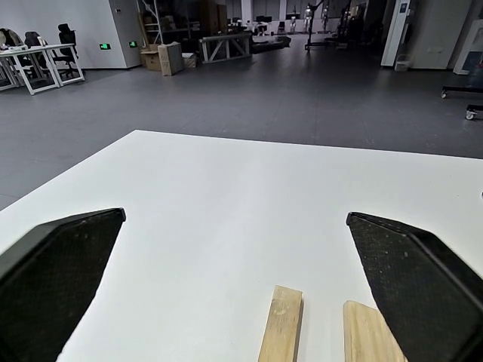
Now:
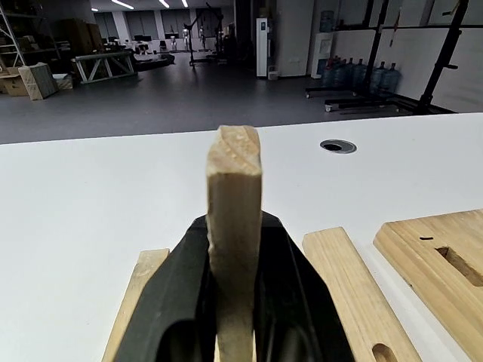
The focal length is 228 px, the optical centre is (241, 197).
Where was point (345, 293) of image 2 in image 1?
out of view
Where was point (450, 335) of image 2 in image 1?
out of view
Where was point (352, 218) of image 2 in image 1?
out of view
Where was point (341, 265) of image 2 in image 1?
out of view
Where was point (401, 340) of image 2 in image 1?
out of view
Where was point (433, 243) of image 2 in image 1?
out of view
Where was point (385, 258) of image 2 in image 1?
out of view
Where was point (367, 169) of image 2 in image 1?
out of view
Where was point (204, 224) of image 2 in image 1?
on the gripper
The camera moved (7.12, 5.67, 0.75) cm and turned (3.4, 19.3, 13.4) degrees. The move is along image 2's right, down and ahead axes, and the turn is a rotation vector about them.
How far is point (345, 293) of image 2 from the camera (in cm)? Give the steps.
Same point in image 1: out of view, so can't triangulate
Estimated depth ≈ 13.8 cm
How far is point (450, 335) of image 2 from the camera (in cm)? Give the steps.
Same point in image 1: out of view, so can't triangulate
Estimated depth ≈ 13.7 cm
